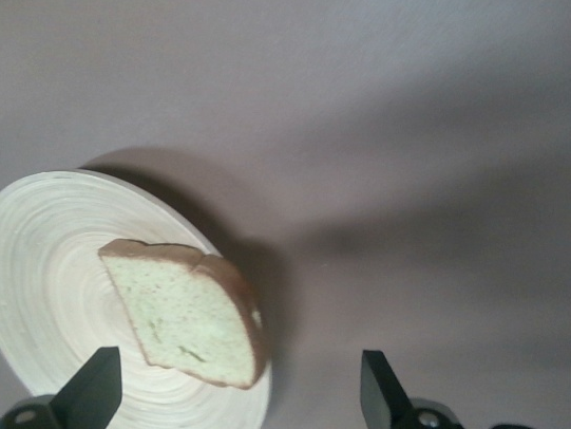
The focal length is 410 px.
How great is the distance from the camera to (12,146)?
36.3 cm

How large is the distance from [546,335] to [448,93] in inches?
6.47

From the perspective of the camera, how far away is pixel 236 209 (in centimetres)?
30.8

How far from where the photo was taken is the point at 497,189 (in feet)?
0.794

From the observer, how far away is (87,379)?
0.123m

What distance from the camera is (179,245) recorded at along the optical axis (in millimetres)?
301

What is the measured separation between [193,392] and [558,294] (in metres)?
0.302

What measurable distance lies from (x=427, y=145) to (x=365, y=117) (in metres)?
0.041

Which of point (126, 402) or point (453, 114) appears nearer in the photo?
point (453, 114)

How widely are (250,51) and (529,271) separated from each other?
0.221m

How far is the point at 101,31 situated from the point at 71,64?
4.2 cm

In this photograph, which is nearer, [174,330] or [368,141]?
[368,141]

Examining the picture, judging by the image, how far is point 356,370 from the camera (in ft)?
1.049

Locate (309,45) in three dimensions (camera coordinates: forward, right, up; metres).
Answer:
(0.249, 0.015, 0.103)

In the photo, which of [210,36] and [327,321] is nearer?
[210,36]

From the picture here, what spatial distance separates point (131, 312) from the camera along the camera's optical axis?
1.126 feet

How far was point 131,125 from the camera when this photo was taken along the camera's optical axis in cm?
31.2

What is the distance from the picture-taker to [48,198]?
12.76 inches

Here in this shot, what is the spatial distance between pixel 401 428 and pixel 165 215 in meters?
0.223

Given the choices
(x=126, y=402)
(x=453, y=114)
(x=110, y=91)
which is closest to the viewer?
(x=453, y=114)

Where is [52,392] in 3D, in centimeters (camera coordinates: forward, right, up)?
(41.5, -24.3, -18.5)

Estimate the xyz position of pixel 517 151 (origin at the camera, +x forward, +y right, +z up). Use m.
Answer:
(0.232, 0.130, 0.035)

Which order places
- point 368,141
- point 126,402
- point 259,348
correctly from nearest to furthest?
point 368,141
point 259,348
point 126,402
